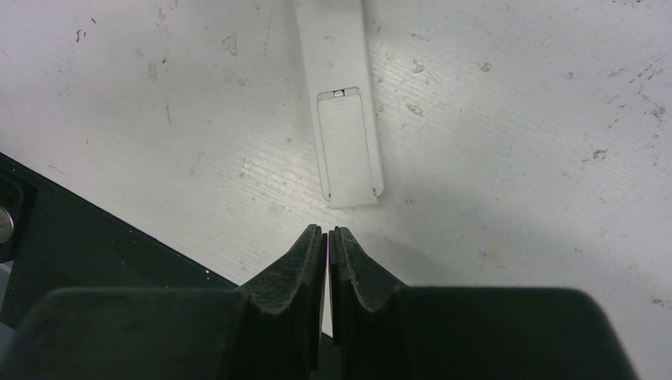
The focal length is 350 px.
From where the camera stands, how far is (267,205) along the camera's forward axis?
227mm

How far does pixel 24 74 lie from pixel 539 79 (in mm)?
347

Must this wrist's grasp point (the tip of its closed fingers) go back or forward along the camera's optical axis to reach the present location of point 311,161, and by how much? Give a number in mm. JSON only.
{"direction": "forward", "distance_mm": 68}

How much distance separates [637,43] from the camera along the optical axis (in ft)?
0.578

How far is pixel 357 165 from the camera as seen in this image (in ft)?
0.626

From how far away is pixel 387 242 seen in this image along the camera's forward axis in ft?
0.707

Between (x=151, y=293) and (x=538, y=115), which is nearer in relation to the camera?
(x=151, y=293)

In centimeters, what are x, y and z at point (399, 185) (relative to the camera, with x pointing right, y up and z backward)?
(4.0, 0.2, -20.9)

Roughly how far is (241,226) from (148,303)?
0.206 metres

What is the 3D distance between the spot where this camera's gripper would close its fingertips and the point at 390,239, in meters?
0.077

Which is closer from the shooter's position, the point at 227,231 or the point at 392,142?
the point at 392,142

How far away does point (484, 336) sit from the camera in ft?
0.102

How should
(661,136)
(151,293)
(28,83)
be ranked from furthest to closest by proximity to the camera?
(28,83)
(661,136)
(151,293)

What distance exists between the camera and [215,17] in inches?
8.53

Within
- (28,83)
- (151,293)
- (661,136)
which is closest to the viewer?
(151,293)

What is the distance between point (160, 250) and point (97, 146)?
0.289 feet

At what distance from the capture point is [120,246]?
25.4cm

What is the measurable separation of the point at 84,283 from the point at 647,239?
14.84 inches

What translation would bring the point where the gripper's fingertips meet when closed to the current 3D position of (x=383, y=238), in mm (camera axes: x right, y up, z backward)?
(34, -13, -66)

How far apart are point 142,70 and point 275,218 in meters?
0.136

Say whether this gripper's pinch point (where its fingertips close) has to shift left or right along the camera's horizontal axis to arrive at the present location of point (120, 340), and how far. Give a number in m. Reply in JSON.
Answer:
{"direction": "left", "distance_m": 0.016}

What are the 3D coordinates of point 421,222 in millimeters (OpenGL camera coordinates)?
(53, -20, -210)

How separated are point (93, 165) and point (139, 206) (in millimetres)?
46

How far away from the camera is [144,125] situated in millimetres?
237

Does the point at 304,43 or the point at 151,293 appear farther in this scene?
the point at 304,43

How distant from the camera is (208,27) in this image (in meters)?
0.218

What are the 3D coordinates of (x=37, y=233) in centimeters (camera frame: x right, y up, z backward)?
(-23.2, -3.4, -26.6)
